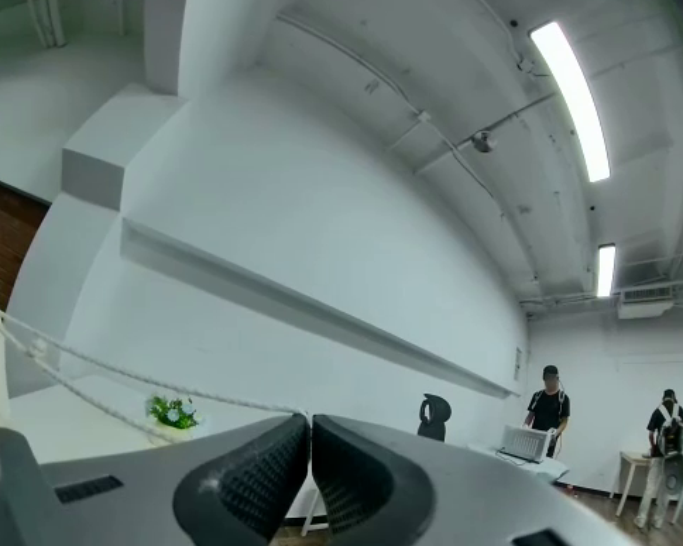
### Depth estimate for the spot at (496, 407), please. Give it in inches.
around 102.5 inches

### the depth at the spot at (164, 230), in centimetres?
around 80.2 centimetres

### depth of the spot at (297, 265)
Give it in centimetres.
around 114.5 centimetres

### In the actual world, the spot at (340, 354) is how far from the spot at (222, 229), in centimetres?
around 103.7 centimetres

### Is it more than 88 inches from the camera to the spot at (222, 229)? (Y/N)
N

